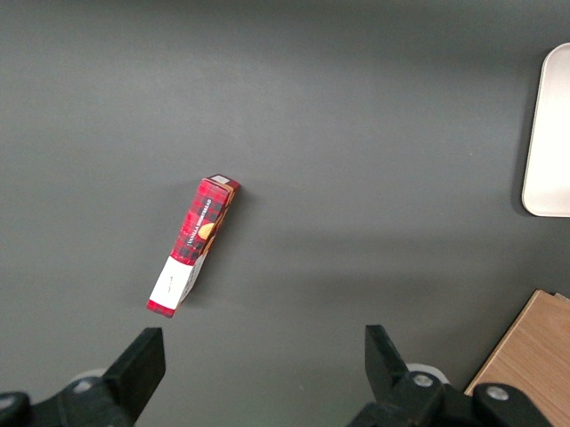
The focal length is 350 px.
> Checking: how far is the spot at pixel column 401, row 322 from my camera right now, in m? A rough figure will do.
The spot at pixel column 401, row 322 sits about 0.60 m away.
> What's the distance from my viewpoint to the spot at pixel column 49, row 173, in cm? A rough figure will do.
It's about 54 cm away.
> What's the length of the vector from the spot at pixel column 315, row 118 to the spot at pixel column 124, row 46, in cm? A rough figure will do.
Close to 30 cm.
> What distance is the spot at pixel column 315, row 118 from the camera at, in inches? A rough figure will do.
21 in, roughly.
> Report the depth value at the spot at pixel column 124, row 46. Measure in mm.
510 mm from the camera.
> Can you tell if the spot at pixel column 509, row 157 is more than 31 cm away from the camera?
yes
